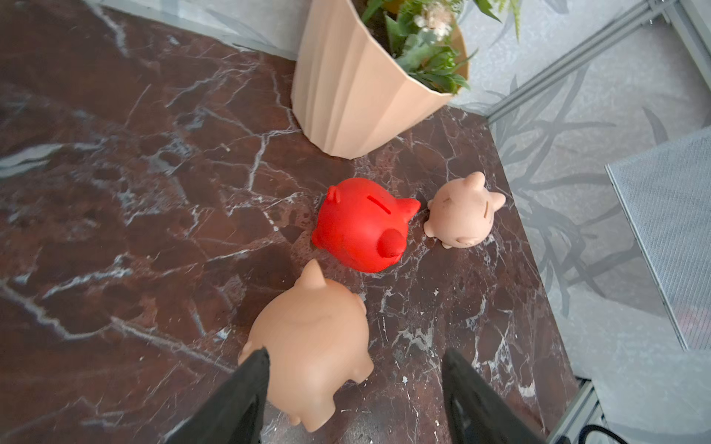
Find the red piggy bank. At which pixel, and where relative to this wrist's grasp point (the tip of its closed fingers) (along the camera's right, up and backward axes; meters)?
[361,225], offset (0.008, 0.046, -0.177)

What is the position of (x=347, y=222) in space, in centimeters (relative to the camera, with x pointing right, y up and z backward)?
(-0.6, -0.2, -27.4)

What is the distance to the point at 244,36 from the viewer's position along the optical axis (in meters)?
0.376

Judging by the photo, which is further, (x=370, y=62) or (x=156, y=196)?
(x=156, y=196)

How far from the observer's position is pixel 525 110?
724 mm

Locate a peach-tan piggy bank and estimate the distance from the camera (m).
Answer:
[461,215], 0.400 m

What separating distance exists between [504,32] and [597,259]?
0.554m

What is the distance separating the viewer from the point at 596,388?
636mm

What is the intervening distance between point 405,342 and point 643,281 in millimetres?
606

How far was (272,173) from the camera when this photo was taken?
334 mm

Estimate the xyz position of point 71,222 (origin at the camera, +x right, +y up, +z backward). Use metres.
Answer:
(-0.250, -0.001, -0.220)

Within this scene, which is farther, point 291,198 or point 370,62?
point 291,198

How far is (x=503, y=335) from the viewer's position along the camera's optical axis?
50.4 centimetres

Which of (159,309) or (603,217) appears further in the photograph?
(603,217)

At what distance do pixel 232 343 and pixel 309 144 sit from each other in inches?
10.42

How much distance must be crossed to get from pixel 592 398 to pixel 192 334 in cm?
90.0

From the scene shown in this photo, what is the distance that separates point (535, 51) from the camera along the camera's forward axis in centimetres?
58.8

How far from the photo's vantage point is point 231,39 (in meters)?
0.360

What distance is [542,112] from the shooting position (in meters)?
0.691
